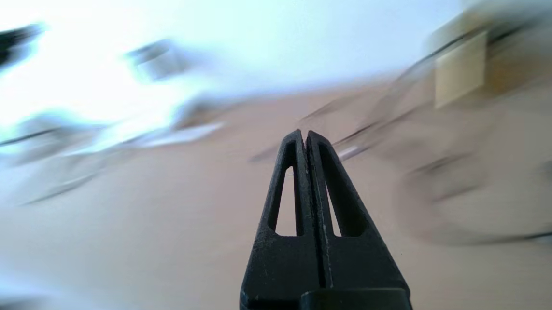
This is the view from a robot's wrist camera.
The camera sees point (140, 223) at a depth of 60.3cm.
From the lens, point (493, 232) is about 36.3cm away.
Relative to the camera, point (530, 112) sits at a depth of 44.8cm.
